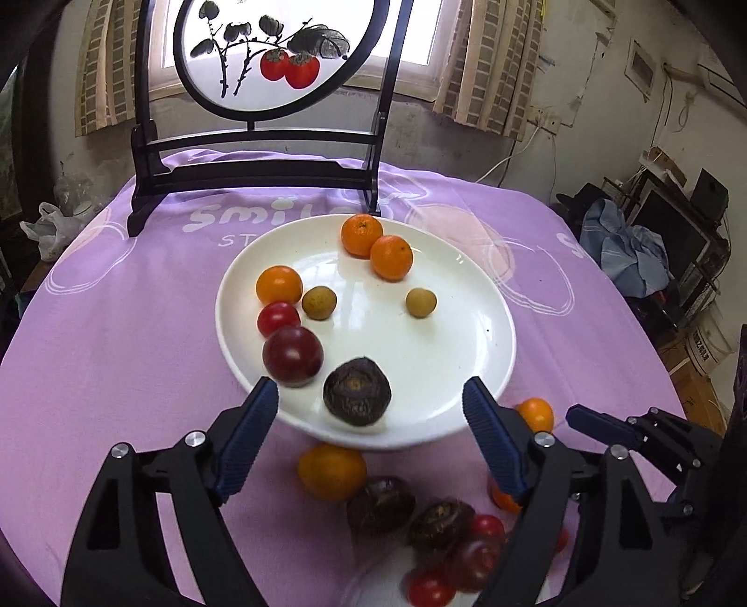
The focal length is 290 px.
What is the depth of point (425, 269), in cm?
30.9
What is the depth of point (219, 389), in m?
0.19
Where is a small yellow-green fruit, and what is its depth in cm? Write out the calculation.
Location: (421, 302)
Endpoints: (405, 303), (436, 303)
Size in the image = 436 - 405 = 31 px
Actual size ≈ 2.8 cm
Distance = focal length · actual size / size in the image = 290 · 2.8 / 31 = 26.2 cm
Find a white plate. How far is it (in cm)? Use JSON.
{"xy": [420, 355], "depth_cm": 23.3}
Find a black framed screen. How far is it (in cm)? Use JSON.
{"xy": [252, 173], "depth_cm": 34.5}
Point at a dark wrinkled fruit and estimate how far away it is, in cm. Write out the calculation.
Location: (357, 391)
Endpoints: (334, 370), (381, 417)
Size in the image = √((381 - 334)² + (417 - 370)²) = 66 px
Actual size ≈ 4.3 cm
Distance = focal length · actual size / size in the image = 290 · 4.3 / 66 = 18.9 cm
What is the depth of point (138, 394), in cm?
16.1
